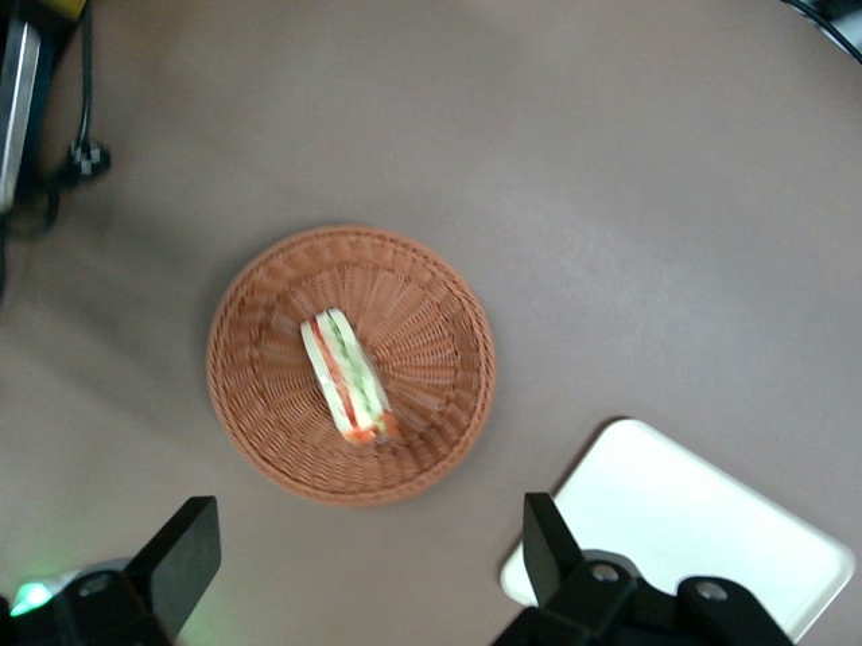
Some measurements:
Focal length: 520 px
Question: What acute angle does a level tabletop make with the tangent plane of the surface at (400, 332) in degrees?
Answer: About 2°.

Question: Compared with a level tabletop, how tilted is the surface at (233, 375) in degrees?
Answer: About 57°.

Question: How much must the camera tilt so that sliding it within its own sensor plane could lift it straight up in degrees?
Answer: About 81°.

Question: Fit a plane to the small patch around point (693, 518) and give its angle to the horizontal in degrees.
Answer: About 0°.

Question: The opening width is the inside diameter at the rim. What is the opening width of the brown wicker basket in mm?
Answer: About 277 millimeters.

